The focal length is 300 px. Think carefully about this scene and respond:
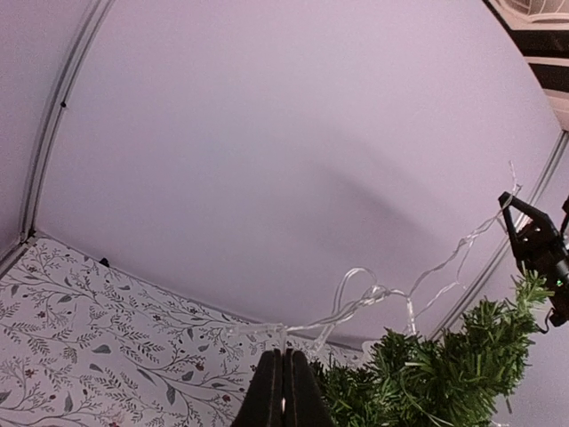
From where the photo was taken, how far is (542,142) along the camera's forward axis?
677 millimetres

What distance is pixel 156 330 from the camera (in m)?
0.50

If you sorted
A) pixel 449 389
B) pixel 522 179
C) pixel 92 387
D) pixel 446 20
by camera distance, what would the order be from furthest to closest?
pixel 522 179, pixel 446 20, pixel 92 387, pixel 449 389

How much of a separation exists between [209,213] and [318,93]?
0.31 m

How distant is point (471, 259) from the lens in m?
0.78

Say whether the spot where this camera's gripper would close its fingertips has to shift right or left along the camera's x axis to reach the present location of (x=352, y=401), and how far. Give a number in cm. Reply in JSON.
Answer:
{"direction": "right", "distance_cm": 5.3}

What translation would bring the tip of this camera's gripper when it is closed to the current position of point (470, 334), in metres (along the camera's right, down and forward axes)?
(0.143, 0.042, 0.093)

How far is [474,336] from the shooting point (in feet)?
0.59

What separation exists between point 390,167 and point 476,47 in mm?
368

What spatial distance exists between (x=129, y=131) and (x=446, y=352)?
0.57m

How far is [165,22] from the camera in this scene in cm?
43.4

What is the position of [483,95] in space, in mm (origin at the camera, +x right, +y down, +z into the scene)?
(484, -275, 584)

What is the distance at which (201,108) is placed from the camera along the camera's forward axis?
1.664 ft

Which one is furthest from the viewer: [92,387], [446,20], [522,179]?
[522,179]

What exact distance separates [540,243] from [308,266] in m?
0.48

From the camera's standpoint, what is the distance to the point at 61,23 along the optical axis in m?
0.33

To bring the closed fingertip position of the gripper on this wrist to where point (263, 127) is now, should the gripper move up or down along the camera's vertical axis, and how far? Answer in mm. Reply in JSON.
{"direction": "up", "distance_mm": 202}

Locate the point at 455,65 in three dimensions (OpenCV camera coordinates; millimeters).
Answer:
(385, -320, 545)

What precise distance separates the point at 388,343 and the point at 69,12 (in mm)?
603

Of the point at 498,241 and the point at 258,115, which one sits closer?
the point at 258,115

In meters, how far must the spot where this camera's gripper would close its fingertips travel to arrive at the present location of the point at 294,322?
0.68

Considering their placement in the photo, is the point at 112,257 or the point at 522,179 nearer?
the point at 112,257

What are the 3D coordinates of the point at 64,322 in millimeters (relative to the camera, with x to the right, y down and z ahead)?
(-354, 183, 383)

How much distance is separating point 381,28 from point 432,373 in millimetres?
574

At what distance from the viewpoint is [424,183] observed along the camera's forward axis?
2.124 feet

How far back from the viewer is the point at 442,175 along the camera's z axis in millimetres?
648

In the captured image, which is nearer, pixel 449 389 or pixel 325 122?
pixel 449 389
